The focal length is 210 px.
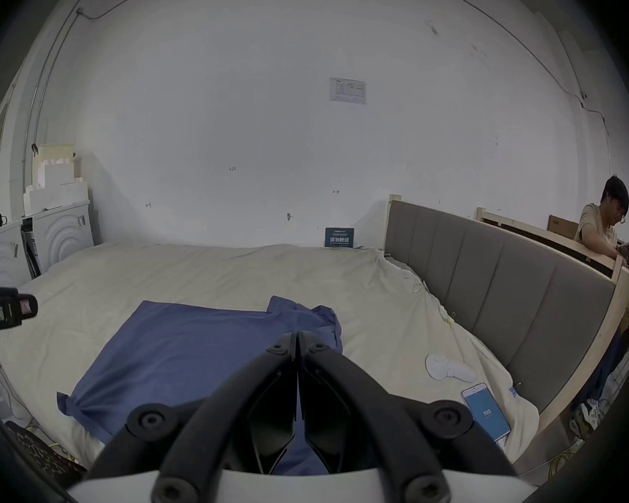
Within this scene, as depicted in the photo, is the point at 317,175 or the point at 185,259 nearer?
the point at 185,259

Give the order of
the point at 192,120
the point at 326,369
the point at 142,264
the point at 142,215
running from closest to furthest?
the point at 326,369 < the point at 142,264 < the point at 192,120 < the point at 142,215

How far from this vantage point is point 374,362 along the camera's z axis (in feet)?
1.395

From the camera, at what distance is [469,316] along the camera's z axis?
483mm

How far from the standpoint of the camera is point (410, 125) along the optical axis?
1.088 metres

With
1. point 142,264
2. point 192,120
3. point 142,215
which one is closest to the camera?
point 142,264

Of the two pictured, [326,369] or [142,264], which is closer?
[326,369]

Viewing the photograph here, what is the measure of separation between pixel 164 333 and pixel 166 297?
193 mm

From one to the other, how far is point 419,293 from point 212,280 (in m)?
0.771

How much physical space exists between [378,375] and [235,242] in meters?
1.104

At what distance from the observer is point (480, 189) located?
1.258 meters

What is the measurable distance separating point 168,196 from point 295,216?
0.855m

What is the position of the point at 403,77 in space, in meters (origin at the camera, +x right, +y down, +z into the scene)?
(0.609, -1.127, 0.974)

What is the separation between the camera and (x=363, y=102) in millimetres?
1027

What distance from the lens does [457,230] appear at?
0.571 m

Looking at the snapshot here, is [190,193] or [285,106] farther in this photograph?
[190,193]

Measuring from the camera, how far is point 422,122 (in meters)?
1.083

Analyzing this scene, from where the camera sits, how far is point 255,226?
121.5cm

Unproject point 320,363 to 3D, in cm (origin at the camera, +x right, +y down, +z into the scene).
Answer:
(0.3, 4.4, 7.5)

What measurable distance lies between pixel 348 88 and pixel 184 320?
1.405 metres

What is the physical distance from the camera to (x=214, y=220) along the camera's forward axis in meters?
1.180

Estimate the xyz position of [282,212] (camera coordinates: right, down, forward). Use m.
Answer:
(-0.187, -0.229, 1.206)

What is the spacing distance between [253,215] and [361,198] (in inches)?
26.17
